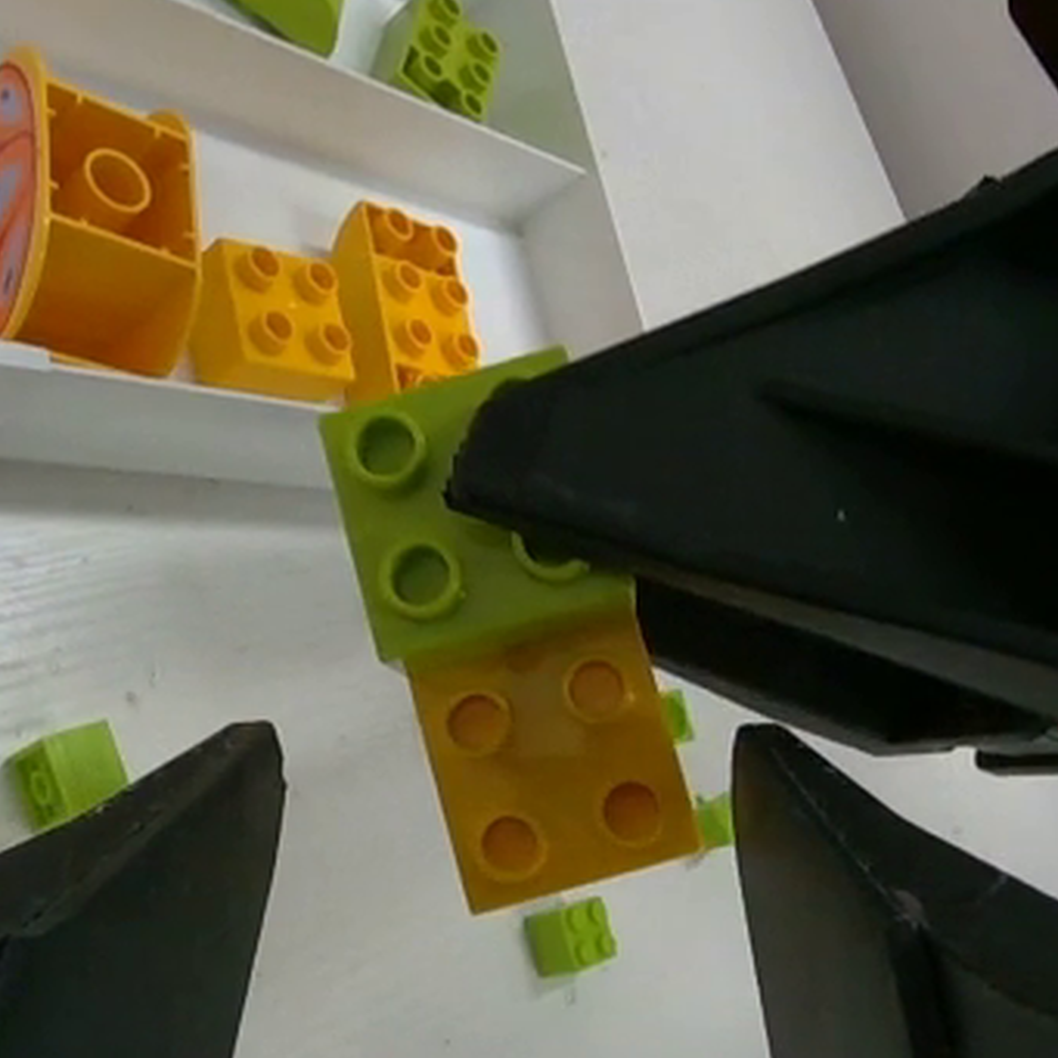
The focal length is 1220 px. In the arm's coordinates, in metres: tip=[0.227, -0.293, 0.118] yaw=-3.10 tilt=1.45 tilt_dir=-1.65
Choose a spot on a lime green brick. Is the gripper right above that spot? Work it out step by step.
Lime green brick: at (454, 584)
Going straight down, the gripper lands at: (518, 749)
Gap right in the picture ~ -0.017 m
Gap up in the picture ~ 0.013 m
Picture right, in the arm's axes = (cos(yaw), sin(yaw)) = (cos(-3.10), sin(-3.10)) = (-0.999, -0.042)
Picture up, in the arm's axes = (-sin(yaw), cos(yaw)) = (0.042, -0.999)
Move = gap right * picture right + gap up * picture up = -0.017 * (-0.999, -0.042) + 0.013 * (0.042, -0.999) = (0.018, -0.012) m
Goal = tip + move = (0.227, -0.293) + (0.018, -0.012) = (0.245, -0.305) m
Distance to move = sqrt(0.018**2 + (-0.012)**2) = 0.022 m
Lined up (within 0.02 m)? 0.022 >= 0.02, so no
